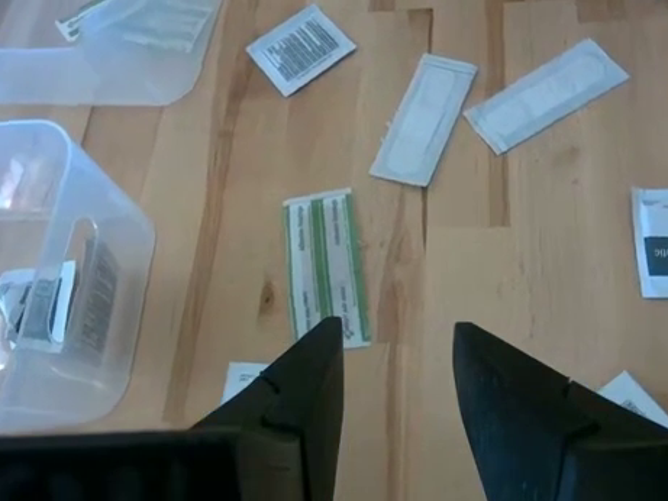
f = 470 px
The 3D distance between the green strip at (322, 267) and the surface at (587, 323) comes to 13.5 centimeters.
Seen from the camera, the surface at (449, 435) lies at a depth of 21.1 centimeters.
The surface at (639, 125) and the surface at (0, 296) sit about 37.2 centimeters from each other.
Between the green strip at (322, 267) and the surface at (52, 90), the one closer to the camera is the green strip at (322, 267).
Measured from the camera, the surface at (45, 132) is 22.5 centimeters away.
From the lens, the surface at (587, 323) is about 21.5 centimeters away.
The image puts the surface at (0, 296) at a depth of 27.9 centimeters.
